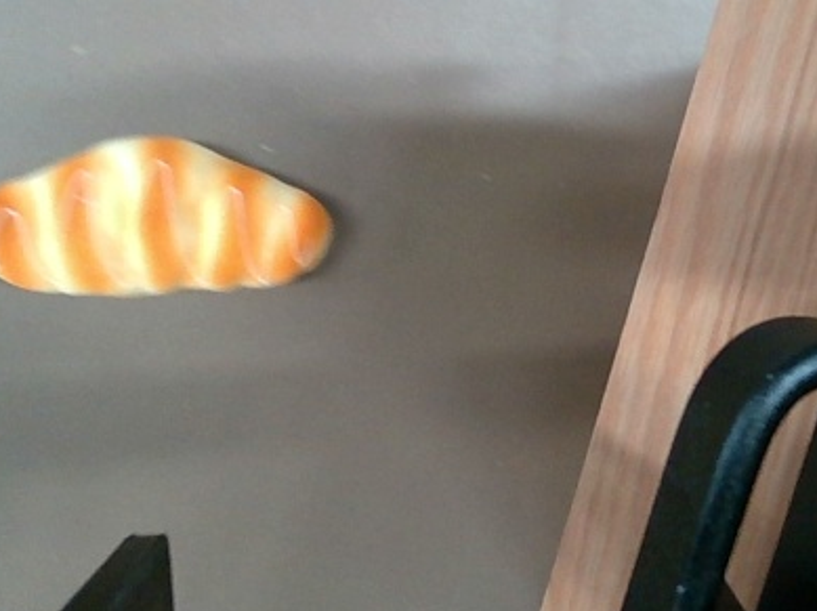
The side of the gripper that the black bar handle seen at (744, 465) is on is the right.
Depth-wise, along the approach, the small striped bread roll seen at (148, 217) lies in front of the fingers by 15.0 cm.
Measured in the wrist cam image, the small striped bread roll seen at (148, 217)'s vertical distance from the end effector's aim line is 3.9 cm up.
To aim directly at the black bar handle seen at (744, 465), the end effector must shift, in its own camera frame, up.
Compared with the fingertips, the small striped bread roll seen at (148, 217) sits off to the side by 10.6 cm to the left.
